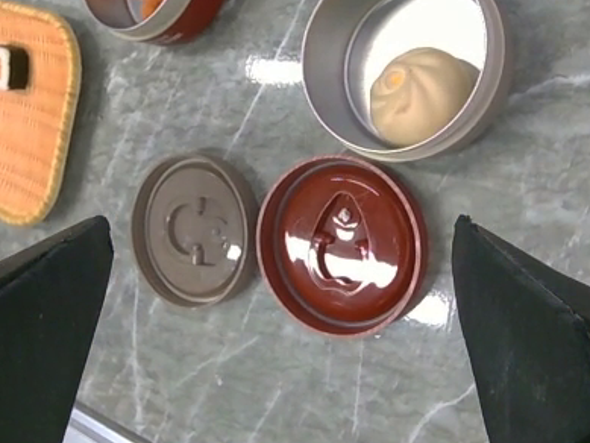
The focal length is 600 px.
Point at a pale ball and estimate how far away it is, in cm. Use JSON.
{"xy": [422, 84], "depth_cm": 31.7}
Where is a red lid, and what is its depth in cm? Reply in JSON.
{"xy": [342, 246], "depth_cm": 39.0}
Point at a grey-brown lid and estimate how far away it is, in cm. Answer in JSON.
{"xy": [194, 228], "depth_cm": 45.8}
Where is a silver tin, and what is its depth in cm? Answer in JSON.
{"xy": [326, 49], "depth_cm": 36.8}
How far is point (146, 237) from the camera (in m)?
0.479
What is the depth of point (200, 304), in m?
0.450
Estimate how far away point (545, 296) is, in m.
0.094
